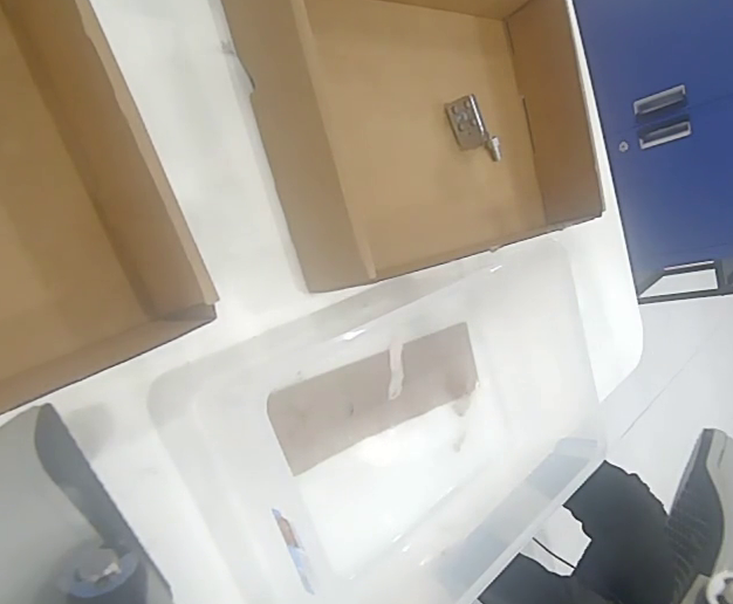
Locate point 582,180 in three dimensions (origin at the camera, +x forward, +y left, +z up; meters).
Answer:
(0.562, -0.213, 0.120)

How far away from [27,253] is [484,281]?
35.5 centimetres

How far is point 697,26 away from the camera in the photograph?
3.704 feet

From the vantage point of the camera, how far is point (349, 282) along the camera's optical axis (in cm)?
37.0

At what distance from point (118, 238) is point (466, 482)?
0.338 meters

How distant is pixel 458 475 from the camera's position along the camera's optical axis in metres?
0.479

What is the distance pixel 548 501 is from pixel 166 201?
0.343 metres

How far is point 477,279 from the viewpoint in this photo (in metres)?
0.522

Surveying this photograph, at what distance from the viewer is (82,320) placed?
1.020ft

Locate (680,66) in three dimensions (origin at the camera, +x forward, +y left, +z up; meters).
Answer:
(1.168, -0.641, 0.484)

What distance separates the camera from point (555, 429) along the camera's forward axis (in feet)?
1.624

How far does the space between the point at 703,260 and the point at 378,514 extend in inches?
44.91

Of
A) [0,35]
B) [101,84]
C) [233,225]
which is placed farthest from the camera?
[233,225]

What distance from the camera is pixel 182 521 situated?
0.331m

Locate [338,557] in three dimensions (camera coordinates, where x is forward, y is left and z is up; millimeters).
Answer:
(392, 22, -187)

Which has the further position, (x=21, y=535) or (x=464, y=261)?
(x=464, y=261)

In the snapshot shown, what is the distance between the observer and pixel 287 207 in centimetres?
40.1

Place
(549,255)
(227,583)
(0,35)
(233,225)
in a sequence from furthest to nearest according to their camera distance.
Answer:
(549,255) → (233,225) → (227,583) → (0,35)

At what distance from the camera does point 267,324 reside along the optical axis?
0.387 metres

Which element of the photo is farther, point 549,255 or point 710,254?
point 710,254

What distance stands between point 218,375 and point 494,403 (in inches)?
10.77

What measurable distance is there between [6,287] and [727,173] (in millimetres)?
1277

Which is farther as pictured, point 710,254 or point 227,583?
point 710,254
